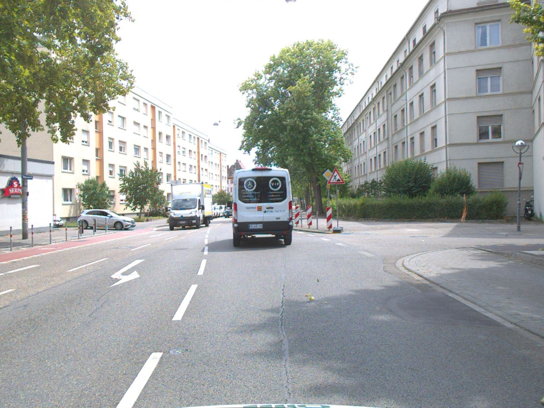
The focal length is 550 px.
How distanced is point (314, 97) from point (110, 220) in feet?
76.2

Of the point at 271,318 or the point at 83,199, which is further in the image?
the point at 83,199

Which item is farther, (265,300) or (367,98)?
(367,98)

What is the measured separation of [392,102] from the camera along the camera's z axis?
58097mm

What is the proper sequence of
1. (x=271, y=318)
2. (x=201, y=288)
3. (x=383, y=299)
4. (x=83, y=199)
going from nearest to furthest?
1. (x=271, y=318)
2. (x=383, y=299)
3. (x=201, y=288)
4. (x=83, y=199)

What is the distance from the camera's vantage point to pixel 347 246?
57.6 feet

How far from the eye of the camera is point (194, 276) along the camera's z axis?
36.6 ft

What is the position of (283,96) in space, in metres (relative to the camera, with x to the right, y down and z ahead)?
(1.18, -10.60, 56.69)

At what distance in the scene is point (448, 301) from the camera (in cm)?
847

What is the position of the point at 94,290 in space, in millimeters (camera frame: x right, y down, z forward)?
(-3127, 1442, 9574)

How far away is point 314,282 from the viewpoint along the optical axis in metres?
10.1

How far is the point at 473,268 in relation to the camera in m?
11.8

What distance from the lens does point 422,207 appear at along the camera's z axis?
3230 cm

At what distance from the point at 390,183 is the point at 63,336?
32127 millimetres

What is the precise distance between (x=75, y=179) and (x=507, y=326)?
1934 inches

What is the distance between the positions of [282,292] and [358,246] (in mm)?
8411

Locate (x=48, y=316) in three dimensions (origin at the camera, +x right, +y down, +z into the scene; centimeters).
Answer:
(-303, 145, 739)

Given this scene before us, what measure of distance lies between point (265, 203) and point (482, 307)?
1004cm

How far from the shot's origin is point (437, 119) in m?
41.0

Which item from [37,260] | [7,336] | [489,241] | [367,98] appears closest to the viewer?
[7,336]

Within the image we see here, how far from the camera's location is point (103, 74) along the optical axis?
28001mm

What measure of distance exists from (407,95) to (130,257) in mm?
39940

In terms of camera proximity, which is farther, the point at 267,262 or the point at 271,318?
the point at 267,262
